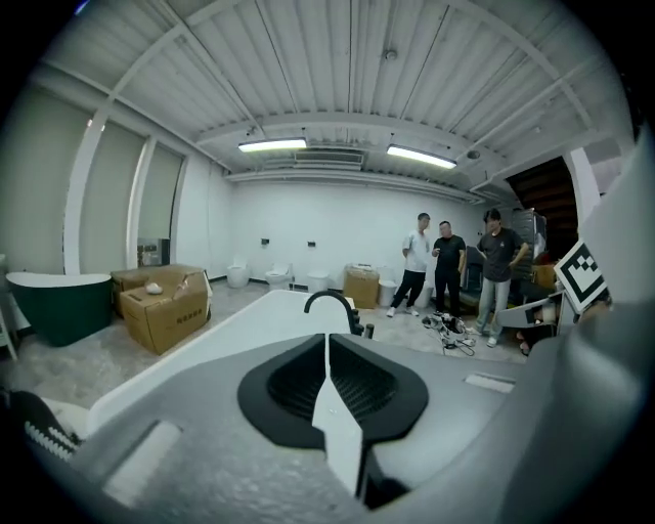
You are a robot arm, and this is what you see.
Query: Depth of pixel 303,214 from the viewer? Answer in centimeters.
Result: About 350.6 centimeters
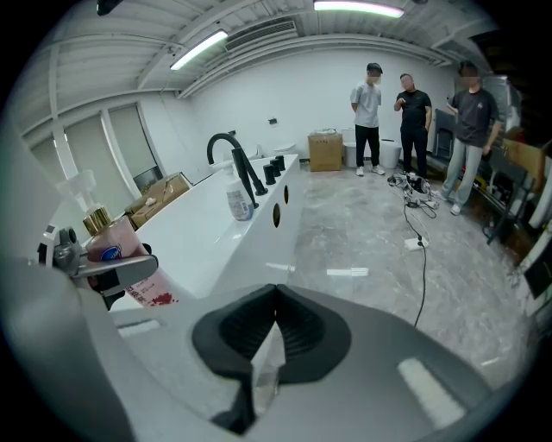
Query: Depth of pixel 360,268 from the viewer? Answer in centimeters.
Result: About 75.2 centimeters
